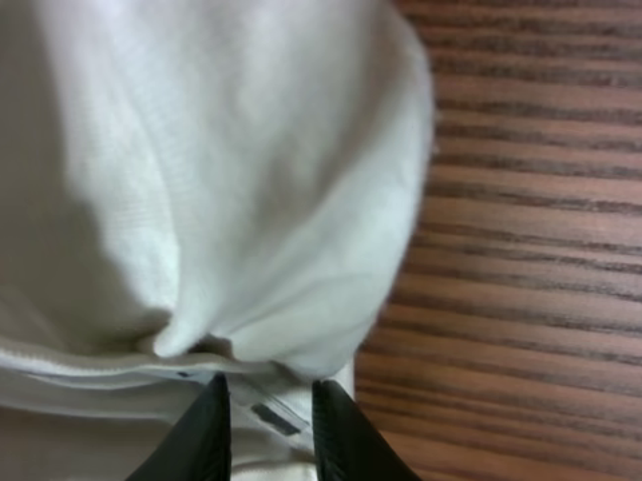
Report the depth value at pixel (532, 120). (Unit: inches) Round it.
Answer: Around 3 inches.
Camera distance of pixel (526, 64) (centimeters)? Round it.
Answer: Maybe 7 centimeters.
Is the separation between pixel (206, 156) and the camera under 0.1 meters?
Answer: Yes.
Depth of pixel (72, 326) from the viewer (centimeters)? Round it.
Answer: I'd estimate 10 centimeters.
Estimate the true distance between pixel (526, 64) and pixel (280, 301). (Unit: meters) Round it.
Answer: I get 0.06 meters.
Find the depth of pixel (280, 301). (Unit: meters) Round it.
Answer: About 0.09 meters.
